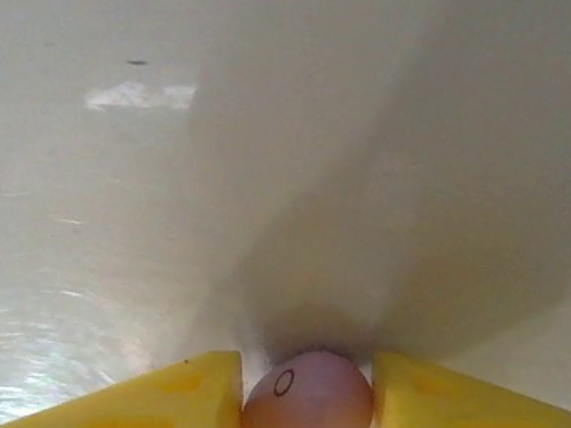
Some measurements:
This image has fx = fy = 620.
> What's the as-the-crow-flies distance from point (396,386) to the tiny pink rounded plastic earbud located at (306,409) in inches?
0.6
> What's the as-the-crow-flies distance from point (394,131) to point (483,176) in inches?
0.5
> What's the as-the-crow-flies distance from point (90,292) to point (328,221) in inches?
1.7
> What's the as-the-crow-flies distance from point (381,379) to point (234,239) in inches?
1.1
> Report the depth value at point (396,386). [inches]
3.1
> Estimate how far from the lens point (90,292) is. [inches]
4.0
> What's the distance to the tiny pink rounded plastic earbud located at (306,409) from the camera position in inches?
3.5
> Distance of point (234,239) from the lens in inches?
3.4
